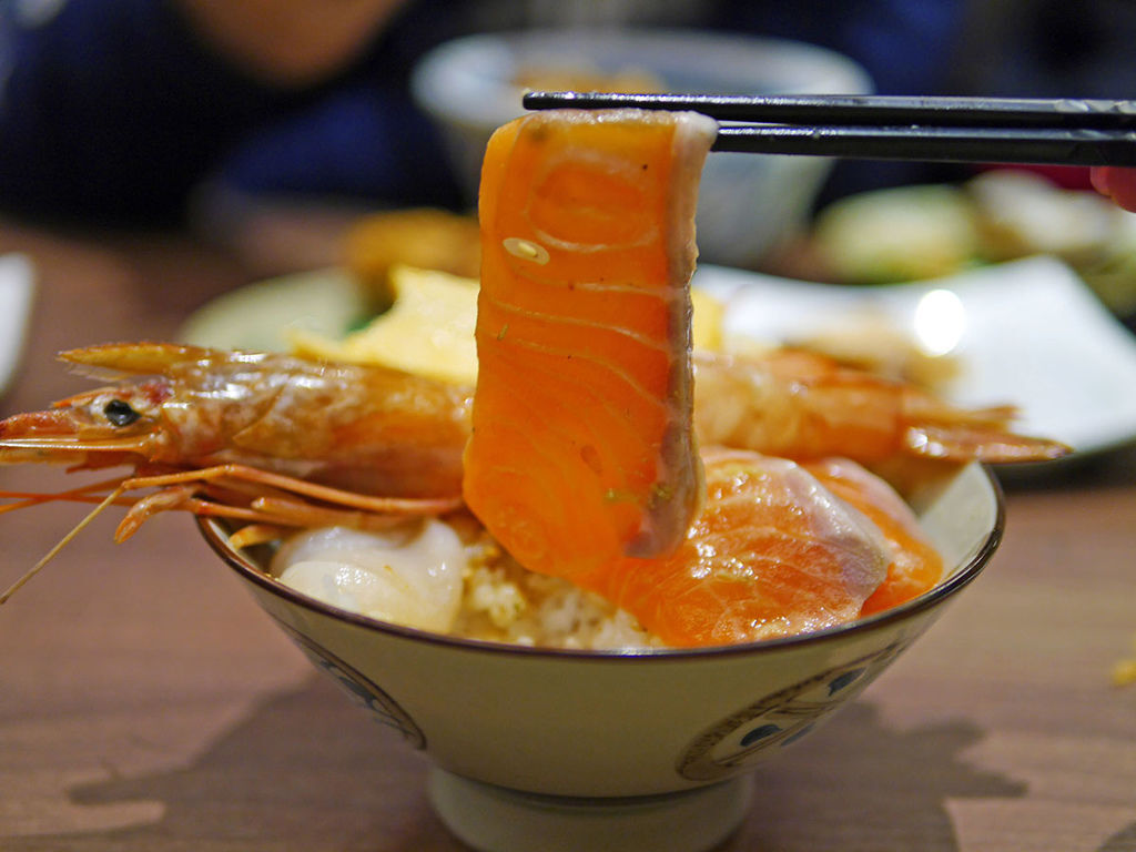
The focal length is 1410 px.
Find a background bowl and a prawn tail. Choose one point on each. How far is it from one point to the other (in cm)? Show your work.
Background bowl: at (680, 67), depth: about 53.5 cm
Prawn tail: at (980, 444), depth: about 25.8 cm
Difference across the image: about 14.4 cm
Depth difference = 53.5 - 25.8 = 27.7 cm
Total distance = sqrt(difference across the image^2 + depth difference^2) = sqrt(14.4^2 + 27.7^2) = 31.2 cm
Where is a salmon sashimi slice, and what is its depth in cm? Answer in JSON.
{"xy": [586, 338], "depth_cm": 20.3}
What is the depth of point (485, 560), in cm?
23.2
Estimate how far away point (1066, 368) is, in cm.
39.5
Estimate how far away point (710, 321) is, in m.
0.287
